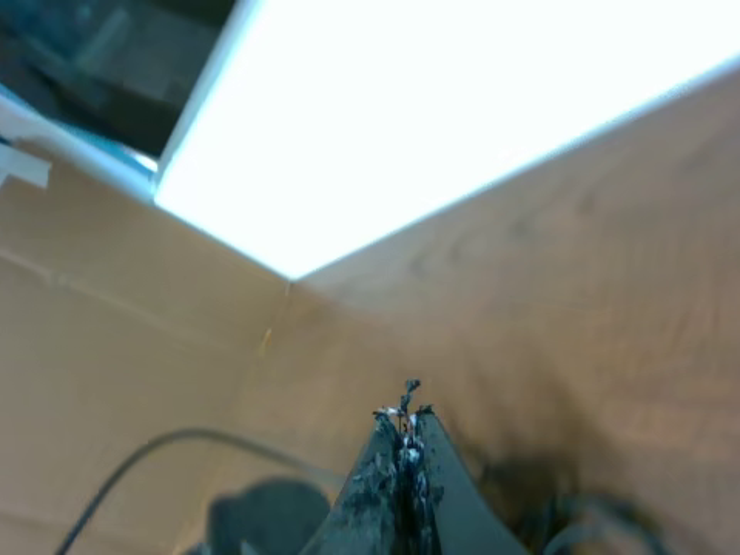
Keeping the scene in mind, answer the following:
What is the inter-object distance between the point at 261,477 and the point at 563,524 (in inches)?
22.59

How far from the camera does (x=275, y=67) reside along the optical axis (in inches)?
24.89

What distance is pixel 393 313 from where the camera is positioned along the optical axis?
72.3 centimetres

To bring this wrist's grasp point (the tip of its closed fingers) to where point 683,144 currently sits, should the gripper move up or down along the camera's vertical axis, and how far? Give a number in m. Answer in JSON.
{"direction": "up", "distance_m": 0.154}

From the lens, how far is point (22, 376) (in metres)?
0.884

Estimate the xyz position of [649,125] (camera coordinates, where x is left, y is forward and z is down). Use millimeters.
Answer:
(-279, 483, -151)

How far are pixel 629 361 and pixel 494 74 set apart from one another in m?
0.327

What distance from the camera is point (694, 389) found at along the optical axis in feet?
1.078

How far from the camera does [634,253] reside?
0.425 metres

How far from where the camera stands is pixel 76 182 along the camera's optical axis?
3.255 feet

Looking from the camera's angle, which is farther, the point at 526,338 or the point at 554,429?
the point at 526,338

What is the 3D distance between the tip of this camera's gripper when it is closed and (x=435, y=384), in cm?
48.1

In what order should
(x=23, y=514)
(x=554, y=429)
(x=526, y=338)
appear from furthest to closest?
(x=23, y=514) > (x=526, y=338) > (x=554, y=429)

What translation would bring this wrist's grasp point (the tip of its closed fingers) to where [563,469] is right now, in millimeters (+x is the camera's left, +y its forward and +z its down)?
(-146, 286, 114)

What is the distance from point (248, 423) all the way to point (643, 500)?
0.791m

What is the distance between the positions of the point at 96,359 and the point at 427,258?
66.0 cm

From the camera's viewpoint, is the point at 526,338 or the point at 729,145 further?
the point at 526,338

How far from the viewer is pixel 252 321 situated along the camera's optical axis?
3.675ft

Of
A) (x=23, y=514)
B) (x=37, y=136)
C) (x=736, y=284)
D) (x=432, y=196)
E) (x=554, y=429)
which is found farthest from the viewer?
(x=37, y=136)

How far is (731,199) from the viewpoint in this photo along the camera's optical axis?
14.64 inches

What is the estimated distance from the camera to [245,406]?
1.034 metres

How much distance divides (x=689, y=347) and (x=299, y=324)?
2.506 feet

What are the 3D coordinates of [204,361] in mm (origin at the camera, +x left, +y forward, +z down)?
(342, 1049, 174)

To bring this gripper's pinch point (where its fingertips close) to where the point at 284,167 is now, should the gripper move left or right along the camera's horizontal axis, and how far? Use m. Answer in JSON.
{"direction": "left", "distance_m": 0.141}

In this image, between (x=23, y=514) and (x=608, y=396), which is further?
(x=23, y=514)

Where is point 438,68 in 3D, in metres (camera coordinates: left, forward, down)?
(-0.076, 0.547, -0.231)
